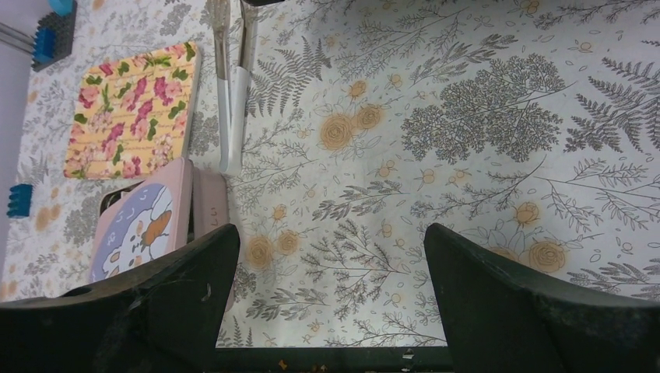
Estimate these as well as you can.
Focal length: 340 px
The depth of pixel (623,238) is 26.6 centimetres.
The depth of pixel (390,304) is 33.3 centimetres.
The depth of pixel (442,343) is 30.7 centimetres.
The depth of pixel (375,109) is 37.8 centimetres.
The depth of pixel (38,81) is 73.4 centimetres.
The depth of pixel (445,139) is 33.9 centimetres.
